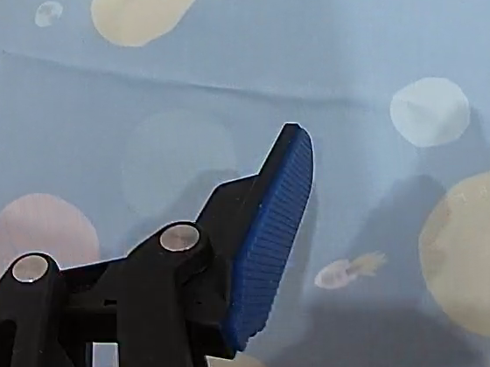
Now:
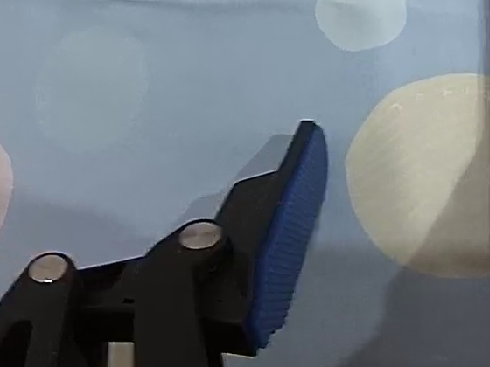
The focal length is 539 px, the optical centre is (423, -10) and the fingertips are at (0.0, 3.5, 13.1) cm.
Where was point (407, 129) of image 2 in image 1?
[469, 216]
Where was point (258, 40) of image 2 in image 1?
[338, 134]
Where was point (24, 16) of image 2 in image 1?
[101, 92]
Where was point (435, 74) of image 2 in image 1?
out of view
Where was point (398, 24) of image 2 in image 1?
[463, 123]
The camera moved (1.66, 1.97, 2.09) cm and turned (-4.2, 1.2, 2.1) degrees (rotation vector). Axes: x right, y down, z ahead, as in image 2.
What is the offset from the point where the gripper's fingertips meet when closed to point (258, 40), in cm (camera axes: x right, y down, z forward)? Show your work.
Match in image 1: (338, 134)
Lens distortion: small
Corrected for the turn = (338, 134) rotated by (4.2, -1.2, -2.1) degrees = (332, 96)
Shift in x = 332 - 258 = 74 px
Pixels from centre = 332 - 423 = -91 px
Depth = (focal length * move right - pixels from centre * move ahead) / shift = (539 * 1.66 - (-91) * 2.09) / 74 = (894.74 - (-190.19)) / 74 = 1084.93 / 74 = 14.7 cm
Right of the camera = (x - centre x) * depth / focal length = (258 - 423) * 14.7 / 539 = -4.5 cm
Down from the camera = (y - centre y) * depth / focal length = (40 - (-10)) * 14.7 / 539 = 1.4 cm
Offset = (right, down, depth) - fingertips = (-4.5, 1.4, 14.7) - (0.0, 3.5, 13.1) = (-4.5, -2.1, 1.6) cm
If I closed now, would that point be between the fingertips? no
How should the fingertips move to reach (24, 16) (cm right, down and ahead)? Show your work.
Match in image 1: (101, 92)
Lens distortion: too large to triangulate
Depth: about 14.4 cm
Right of the camera: about -13.4 cm
Down from the camera: about 0.9 cm
Offset = (right, down, depth) - fingertips = (-13.4, 0.9, 14.4) - (0.0, 3.5, 13.1) = (-13.4, -2.6, 1.3) cm
If I closed now, would that point be between the fingertips? no
